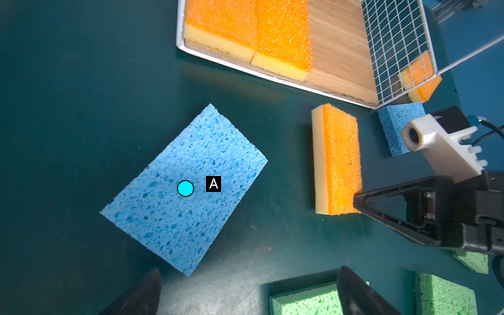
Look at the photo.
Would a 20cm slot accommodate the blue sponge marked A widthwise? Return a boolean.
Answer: true
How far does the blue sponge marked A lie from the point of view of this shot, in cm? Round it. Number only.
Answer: 14
